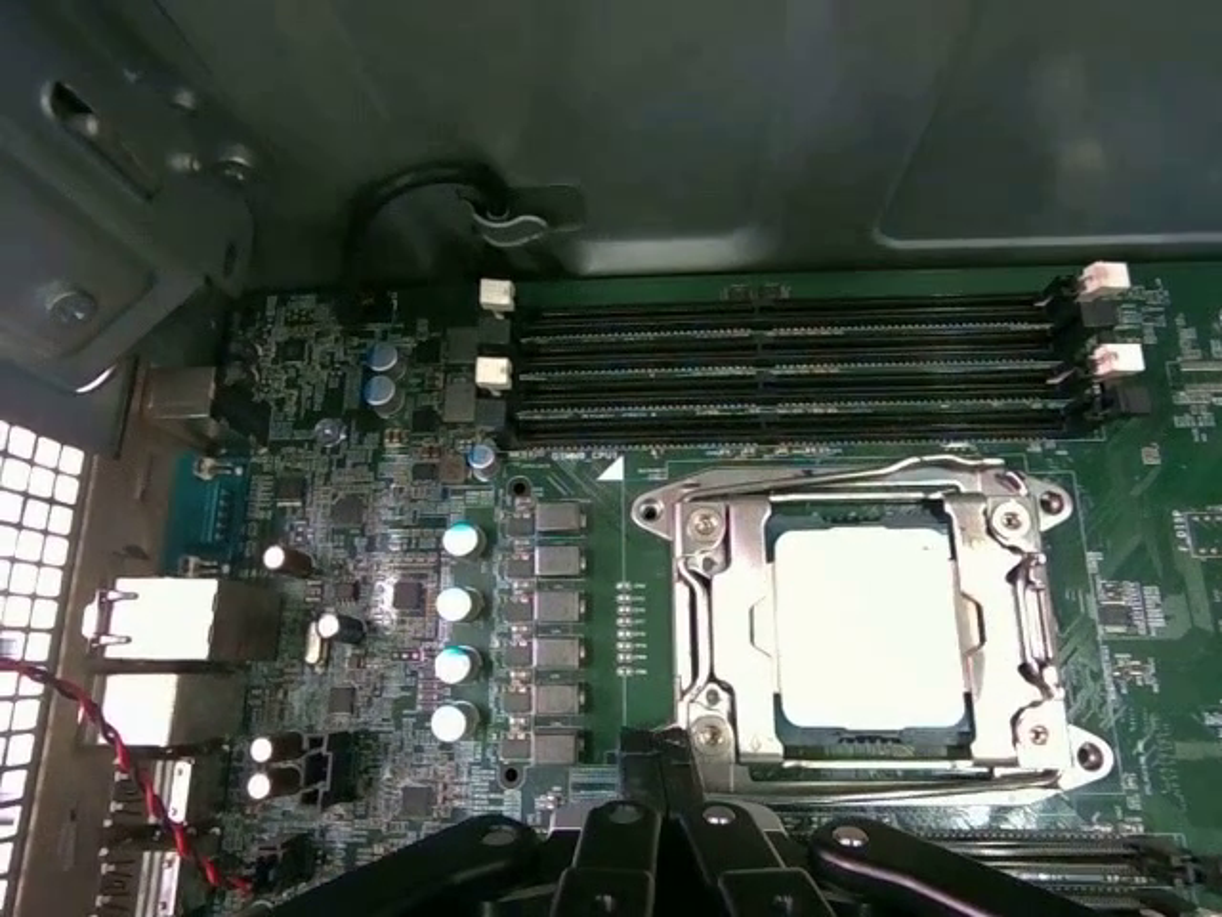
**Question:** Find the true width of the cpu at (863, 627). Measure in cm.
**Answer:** 3.9 cm

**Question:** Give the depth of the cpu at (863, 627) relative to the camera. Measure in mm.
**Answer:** 165 mm

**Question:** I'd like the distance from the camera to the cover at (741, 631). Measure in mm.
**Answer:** 168 mm

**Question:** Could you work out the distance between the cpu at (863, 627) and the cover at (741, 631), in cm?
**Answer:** 2.6 cm

